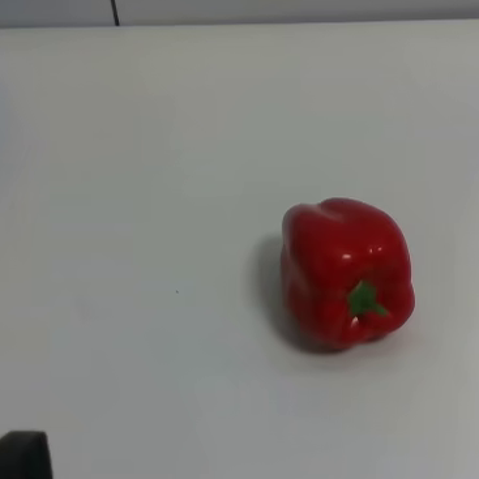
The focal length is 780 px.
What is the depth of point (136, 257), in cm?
51.2
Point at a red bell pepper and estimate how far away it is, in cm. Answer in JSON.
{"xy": [345, 262], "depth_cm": 42.9}
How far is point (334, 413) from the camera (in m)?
0.438
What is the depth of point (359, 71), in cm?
64.2
